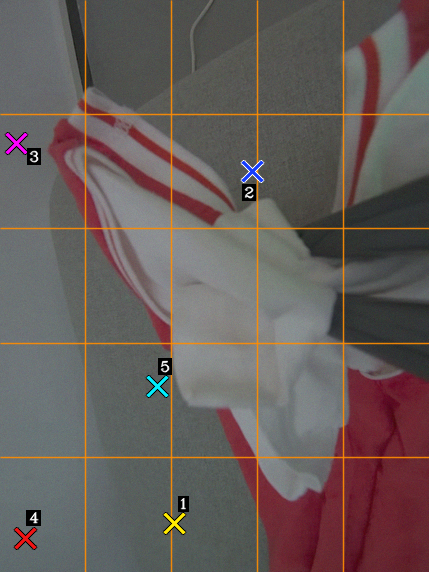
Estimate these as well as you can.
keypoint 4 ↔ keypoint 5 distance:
0.433 m
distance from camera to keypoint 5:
0.295 m
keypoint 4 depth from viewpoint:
0.468 m
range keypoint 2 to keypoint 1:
0.361 m
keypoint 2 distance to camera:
0.226 m
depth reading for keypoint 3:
0.552 m
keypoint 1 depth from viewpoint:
0.318 m
